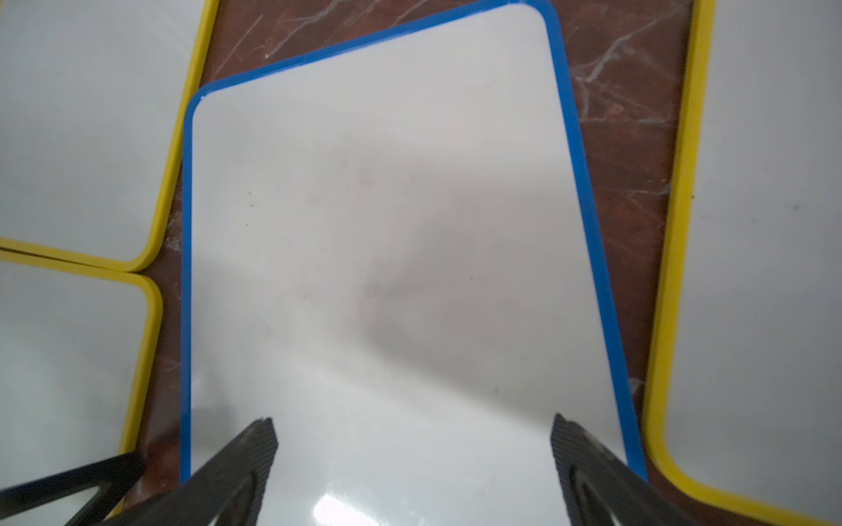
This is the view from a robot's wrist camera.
How far must the end effector travel sideways and vertically to aim directly at the blue-rimmed whiteboard at (399, 314), in mm? Answer in a sentence. The sideways and vertical offset from the gripper's axis to the blue-rimmed whiteboard at (399, 314) is 7 millimetres left and 4 millimetres up.
Say whether the arm needs to shift left or right to align with the yellow-rimmed whiteboard at (743, 393). Answer in a sentence. Measured against the claw, the yellow-rimmed whiteboard at (743, 393) lies right.
if the hand moves 40 millimetres straight ahead, does it still fall short of the blue-rimmed whiteboard at (399, 314) Yes
